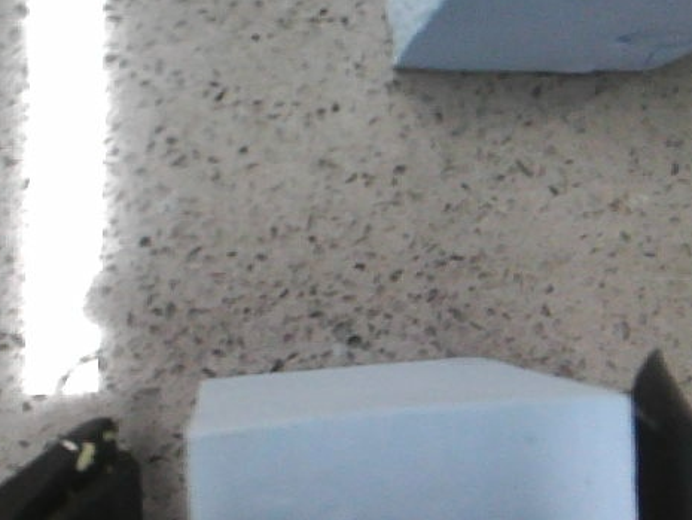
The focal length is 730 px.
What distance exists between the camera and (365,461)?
0.300 ft

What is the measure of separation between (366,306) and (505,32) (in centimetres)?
6.0

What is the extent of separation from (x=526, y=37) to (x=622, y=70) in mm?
40

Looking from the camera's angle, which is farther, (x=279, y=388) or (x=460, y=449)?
(x=279, y=388)

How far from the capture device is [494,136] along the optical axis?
0.160 meters

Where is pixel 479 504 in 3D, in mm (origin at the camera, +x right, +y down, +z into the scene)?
(17, 31, 94)

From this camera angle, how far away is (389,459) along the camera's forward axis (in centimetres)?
9.2

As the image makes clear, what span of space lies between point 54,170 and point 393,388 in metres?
0.078

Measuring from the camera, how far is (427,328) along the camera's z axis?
0.508 feet

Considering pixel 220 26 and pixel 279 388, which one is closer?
pixel 279 388

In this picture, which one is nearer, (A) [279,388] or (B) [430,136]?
(A) [279,388]

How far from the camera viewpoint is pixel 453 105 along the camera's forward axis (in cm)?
15.8

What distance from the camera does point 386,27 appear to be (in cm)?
15.6

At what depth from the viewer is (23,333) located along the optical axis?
0.457ft

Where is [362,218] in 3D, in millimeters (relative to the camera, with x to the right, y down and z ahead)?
(3, -9, 153)

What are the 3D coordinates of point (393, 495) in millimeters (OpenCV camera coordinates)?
(6, 30, 92)

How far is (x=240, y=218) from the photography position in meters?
0.148

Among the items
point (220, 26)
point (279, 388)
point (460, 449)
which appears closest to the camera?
point (460, 449)

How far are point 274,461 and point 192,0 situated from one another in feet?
0.323

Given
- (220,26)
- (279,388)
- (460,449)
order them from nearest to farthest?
(460,449) → (279,388) → (220,26)

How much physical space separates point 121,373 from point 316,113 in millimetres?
65

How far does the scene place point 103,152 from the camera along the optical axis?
0.470 feet

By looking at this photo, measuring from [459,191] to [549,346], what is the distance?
39 millimetres
